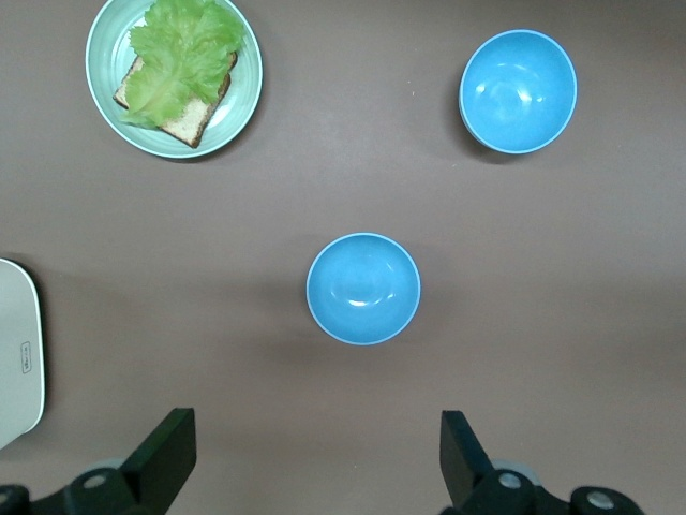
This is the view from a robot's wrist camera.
How far off is the surface at [53, 218] from whoever took this picture in centimetres? Round it. Return JSON. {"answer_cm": 51}
How far off is the surface at [236, 456] from whoever took this picture in centimetres? Round it. Return JSON. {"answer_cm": 57}
How far off is the surface at [106, 304] from whoever took this picture in centimetres? Round it. Return JSON. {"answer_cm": 53}
How far off is the surface at [386, 340] from whoever took this picture in centimetres? Round it. Return JSON. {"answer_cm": 55}
How far off is the surface at [134, 208] from whoever took this picture in centimetres? Round it. Return JSON. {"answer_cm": 51}
